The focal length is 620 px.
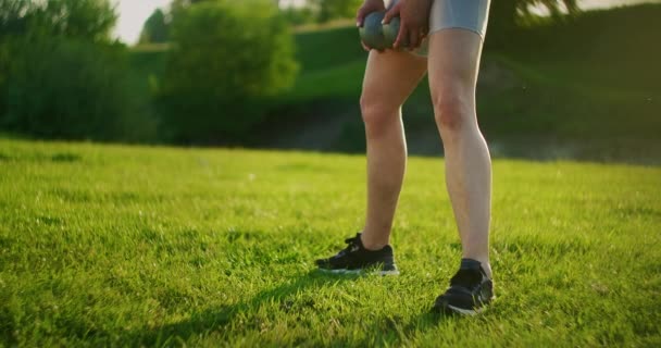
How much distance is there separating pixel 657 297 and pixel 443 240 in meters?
1.65

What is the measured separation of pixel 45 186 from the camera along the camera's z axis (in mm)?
5551

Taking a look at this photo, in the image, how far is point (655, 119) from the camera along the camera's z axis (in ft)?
80.1

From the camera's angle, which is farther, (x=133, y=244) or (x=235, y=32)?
(x=235, y=32)

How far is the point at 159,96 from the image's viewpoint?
42406mm

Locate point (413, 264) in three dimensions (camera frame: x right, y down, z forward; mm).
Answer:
(484, 528, 3625)

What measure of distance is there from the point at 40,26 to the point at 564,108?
24.7 m

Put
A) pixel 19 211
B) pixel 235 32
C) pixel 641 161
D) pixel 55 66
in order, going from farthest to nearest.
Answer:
pixel 235 32 → pixel 55 66 → pixel 641 161 → pixel 19 211

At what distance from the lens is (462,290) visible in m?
2.63

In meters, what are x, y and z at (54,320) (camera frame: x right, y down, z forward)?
(-1.03, 0.55, 2.34)

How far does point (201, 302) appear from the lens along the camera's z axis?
2750 millimetres

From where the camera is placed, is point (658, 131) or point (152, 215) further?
point (658, 131)

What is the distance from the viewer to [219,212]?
17.4 ft

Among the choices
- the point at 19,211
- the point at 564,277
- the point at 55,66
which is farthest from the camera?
the point at 55,66

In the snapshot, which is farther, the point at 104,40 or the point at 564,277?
the point at 104,40

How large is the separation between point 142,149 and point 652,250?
40.4ft

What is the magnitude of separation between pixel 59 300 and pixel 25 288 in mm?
212

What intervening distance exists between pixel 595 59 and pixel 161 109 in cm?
3521

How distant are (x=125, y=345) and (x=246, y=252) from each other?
5.37 feet

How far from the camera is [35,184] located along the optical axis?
563cm

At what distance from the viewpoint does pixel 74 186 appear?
18.8 feet

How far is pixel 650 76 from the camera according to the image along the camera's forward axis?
739 cm

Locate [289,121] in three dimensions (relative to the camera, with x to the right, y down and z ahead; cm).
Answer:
(-282, -364, 4306)
